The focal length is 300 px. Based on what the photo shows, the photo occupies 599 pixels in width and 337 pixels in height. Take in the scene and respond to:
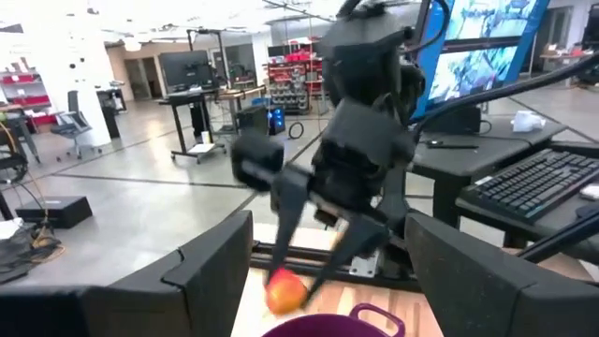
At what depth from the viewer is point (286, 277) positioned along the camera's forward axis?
0.766 ft

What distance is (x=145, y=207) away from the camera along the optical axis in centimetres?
319.0

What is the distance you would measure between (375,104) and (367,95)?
0.036 feet

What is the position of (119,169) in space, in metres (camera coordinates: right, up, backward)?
(-2.643, 0.022, -4.350)

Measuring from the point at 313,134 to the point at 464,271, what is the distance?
16.147ft

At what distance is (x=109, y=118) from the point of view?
18.258ft

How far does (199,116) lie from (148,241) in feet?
7.676

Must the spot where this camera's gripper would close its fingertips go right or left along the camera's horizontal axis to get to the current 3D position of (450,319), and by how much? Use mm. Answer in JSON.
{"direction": "right", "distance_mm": 30}

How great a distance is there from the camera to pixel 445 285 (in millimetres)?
82

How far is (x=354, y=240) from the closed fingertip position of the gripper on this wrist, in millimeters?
129

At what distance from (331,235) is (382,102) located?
58.0cm

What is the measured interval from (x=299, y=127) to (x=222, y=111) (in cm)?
136.0

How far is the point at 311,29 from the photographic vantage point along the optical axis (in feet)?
17.665

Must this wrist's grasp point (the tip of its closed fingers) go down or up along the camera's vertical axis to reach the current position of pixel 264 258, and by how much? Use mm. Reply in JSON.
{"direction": "down", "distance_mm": 184}

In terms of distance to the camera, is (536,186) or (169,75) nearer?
(536,186)

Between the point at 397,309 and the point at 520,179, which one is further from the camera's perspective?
the point at 520,179

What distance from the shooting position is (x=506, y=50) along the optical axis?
3.212 ft

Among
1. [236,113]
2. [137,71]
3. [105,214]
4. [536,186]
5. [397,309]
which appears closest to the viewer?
[397,309]

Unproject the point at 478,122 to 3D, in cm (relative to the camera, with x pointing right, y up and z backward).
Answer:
(58.4, 16.3, -99.6)

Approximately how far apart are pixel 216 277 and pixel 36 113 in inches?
268.93

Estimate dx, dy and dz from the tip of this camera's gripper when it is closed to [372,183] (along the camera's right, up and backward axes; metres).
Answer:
(0.047, 0.010, -0.139)

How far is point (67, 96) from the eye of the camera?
481.9 centimetres

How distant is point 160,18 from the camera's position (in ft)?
17.687

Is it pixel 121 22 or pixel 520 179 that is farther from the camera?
pixel 121 22

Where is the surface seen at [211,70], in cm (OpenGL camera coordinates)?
(-124.0, 138.5, -415.4)

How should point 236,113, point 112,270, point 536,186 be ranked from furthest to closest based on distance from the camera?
1. point 236,113
2. point 112,270
3. point 536,186

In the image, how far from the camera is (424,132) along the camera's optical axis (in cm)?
108.6
